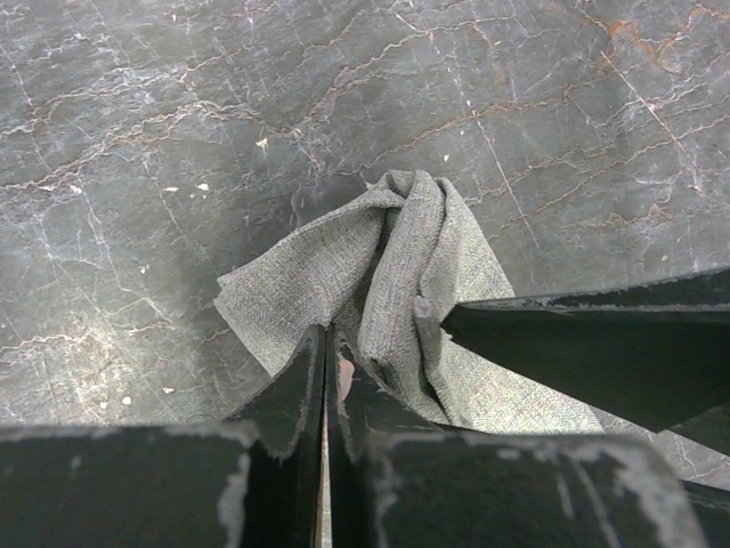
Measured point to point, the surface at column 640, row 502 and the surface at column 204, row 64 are 0.177 m apart.
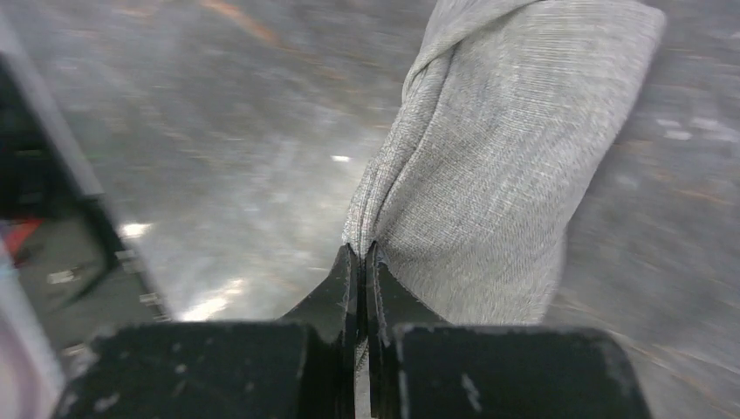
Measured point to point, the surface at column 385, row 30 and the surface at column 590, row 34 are 0.094 m apart.
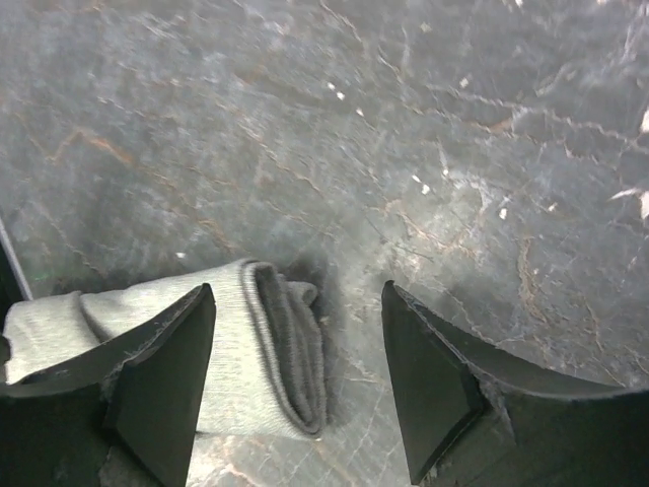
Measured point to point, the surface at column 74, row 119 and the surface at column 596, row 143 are 0.340 m apart.
